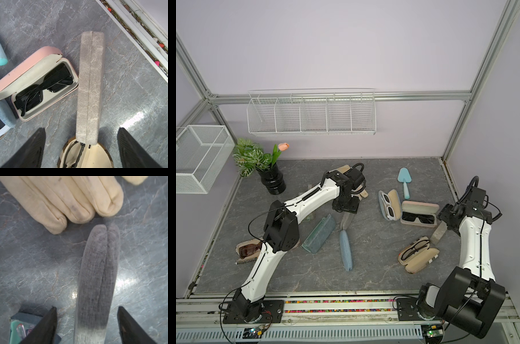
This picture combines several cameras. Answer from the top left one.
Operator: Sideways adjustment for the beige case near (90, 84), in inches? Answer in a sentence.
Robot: The left/right displacement of the beige case near (90, 84) relative to the tool tip is 0.5 inches to the right.
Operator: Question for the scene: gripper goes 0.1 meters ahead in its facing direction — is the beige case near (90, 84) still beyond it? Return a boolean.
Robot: False
